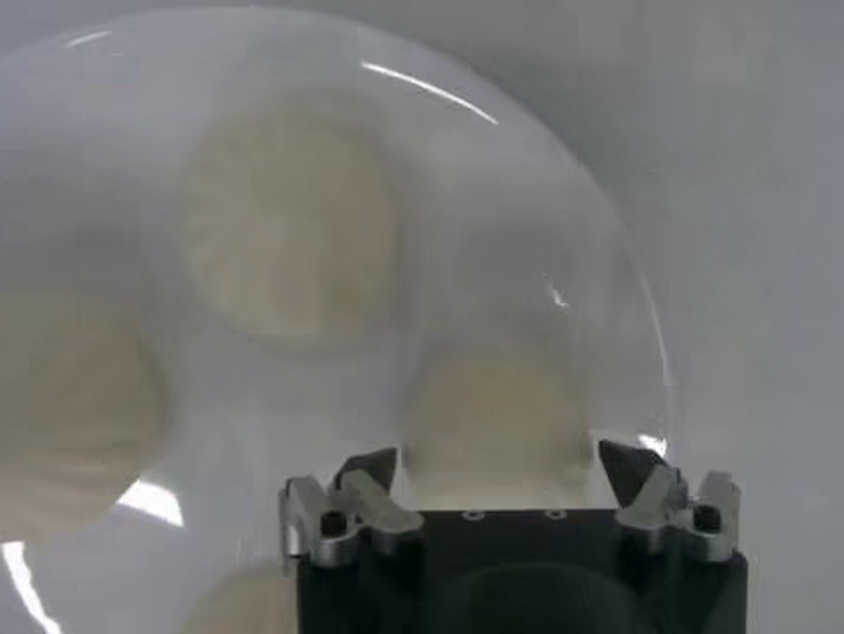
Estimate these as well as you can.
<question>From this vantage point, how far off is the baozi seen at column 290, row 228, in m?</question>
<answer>around 0.221 m</answer>
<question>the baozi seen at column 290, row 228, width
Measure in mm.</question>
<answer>around 80 mm</answer>
